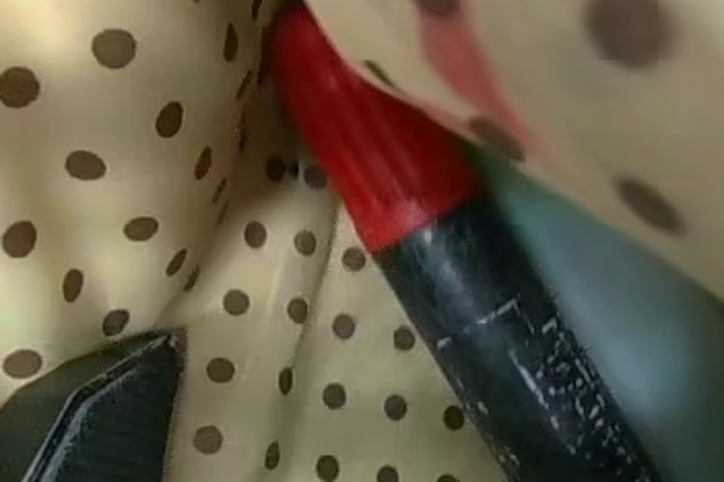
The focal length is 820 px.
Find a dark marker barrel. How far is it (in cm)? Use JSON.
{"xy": [533, 394], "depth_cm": 10.1}
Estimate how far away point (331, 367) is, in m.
0.116
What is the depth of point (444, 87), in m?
0.065
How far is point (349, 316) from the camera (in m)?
0.118
